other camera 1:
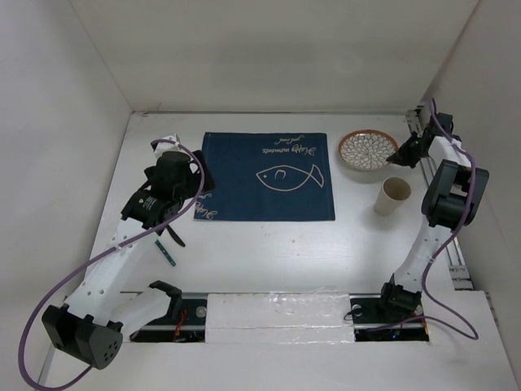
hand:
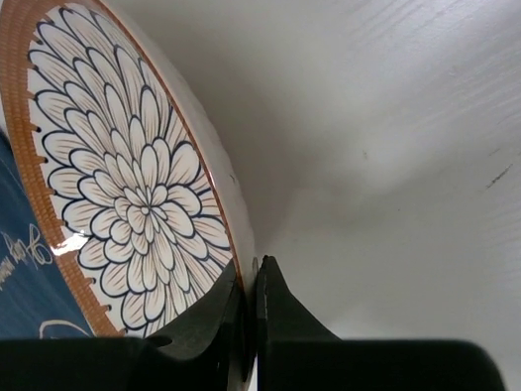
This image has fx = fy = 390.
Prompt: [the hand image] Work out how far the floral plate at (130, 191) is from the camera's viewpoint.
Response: It's about 21.3 cm away.

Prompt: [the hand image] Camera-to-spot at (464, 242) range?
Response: It's 14.8 cm away.

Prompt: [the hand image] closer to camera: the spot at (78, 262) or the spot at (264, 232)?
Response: the spot at (264, 232)

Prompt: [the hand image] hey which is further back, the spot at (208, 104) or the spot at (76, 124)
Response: The farther one is the spot at (76, 124).

